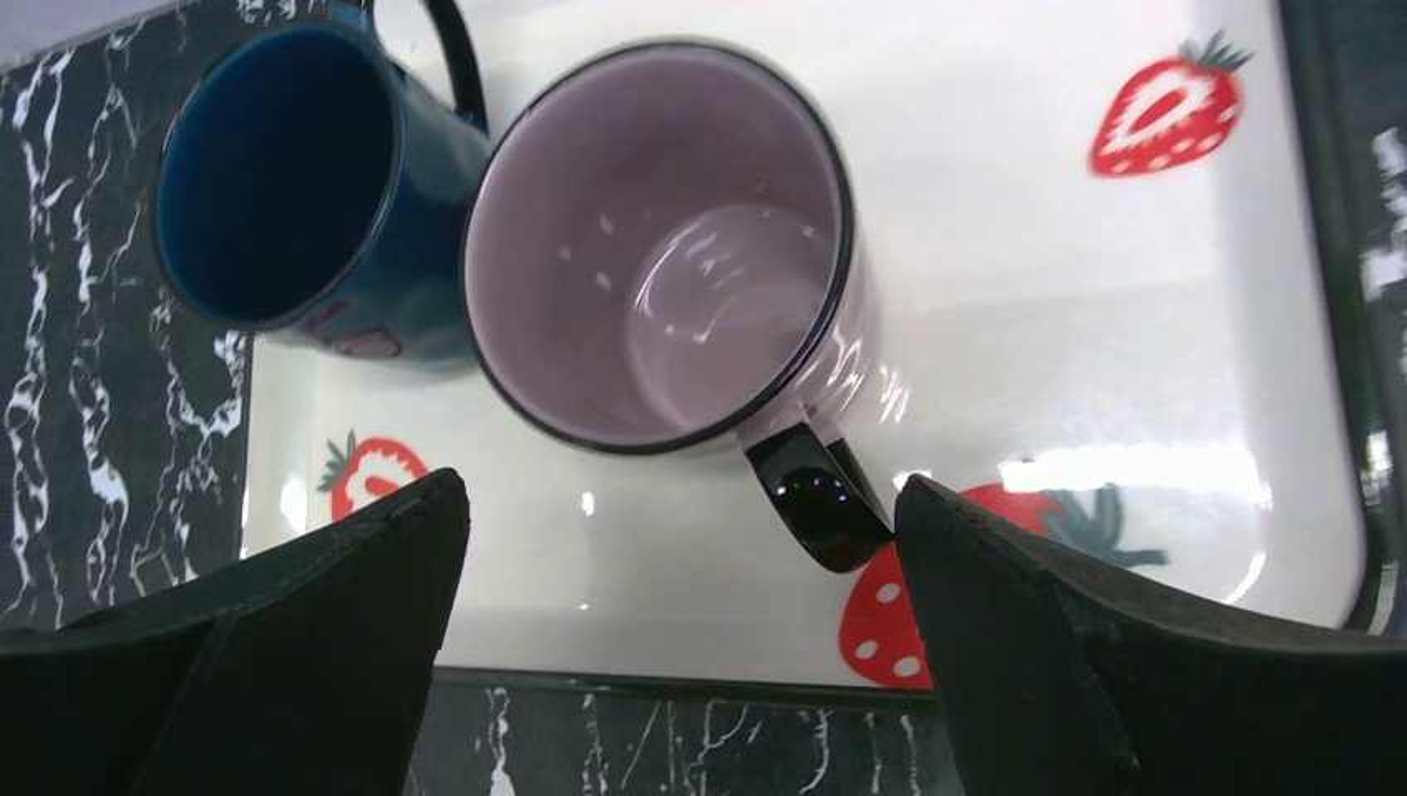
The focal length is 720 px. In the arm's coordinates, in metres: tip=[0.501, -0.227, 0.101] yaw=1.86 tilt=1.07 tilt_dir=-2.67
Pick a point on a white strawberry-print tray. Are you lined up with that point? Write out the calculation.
White strawberry-print tray: pixel (1100, 380)
Where the gripper would land if lowered straight down: (759, 500)
Error right in the image ≈ 0.096 m
Error up in the image ≈ 0.031 m
Image right, in the arm's axes = (cos(yaw), sin(yaw)) = (cos(1.86), sin(1.86)) = (-0.285, 0.958)
Image up, in the arm's axes = (-sin(yaw), cos(yaw)) = (-0.958, -0.285)
Move = error right · image right + error up · image up = 0.096 · (-0.285, 0.958) + 0.031 · (-0.958, -0.285) = (-0.057, 0.083) m
New position = tip + move = (0.501, -0.227) + (-0.057, 0.083) = (0.444, -0.144) m
Length of the move = √((-0.057)² + 0.083²) = 0.101 m
Lined up (within 0.02 m)? 0.101 ≥ 0.02, so no
